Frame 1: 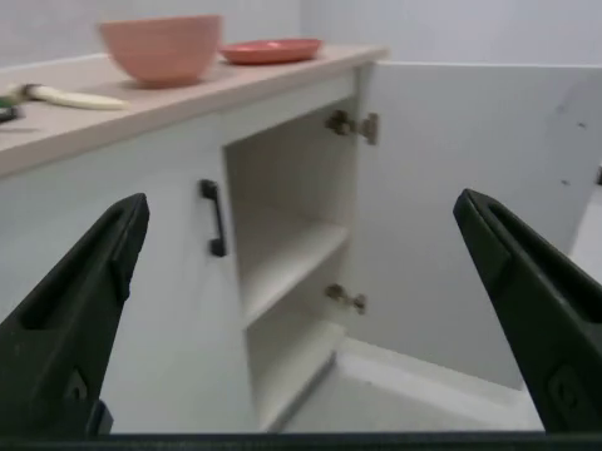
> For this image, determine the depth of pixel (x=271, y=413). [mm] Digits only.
841
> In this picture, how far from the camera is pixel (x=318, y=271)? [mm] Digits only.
995
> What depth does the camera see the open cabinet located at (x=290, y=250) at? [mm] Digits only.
876
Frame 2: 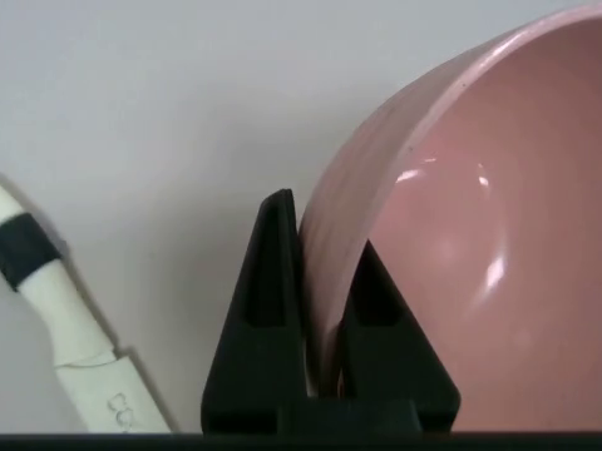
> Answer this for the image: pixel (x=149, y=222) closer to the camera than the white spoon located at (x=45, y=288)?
no
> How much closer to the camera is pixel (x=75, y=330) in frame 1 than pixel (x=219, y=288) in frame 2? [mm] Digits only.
152
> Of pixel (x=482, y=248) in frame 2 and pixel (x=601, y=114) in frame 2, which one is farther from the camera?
pixel (x=482, y=248) in frame 2
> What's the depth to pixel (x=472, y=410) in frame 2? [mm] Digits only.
156
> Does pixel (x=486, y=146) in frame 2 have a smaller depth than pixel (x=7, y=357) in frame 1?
no
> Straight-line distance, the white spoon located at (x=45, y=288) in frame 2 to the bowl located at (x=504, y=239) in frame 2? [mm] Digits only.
208
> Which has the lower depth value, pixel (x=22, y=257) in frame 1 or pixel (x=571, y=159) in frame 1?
pixel (x=22, y=257) in frame 1
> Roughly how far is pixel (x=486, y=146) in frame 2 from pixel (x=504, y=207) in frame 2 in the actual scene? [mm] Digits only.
28
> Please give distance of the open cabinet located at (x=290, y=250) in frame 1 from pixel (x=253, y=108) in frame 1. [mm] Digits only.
391
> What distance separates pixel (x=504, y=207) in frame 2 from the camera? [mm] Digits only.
165
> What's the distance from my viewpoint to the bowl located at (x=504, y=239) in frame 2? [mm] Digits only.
169
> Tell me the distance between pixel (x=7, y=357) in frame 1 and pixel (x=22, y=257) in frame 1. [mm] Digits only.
334
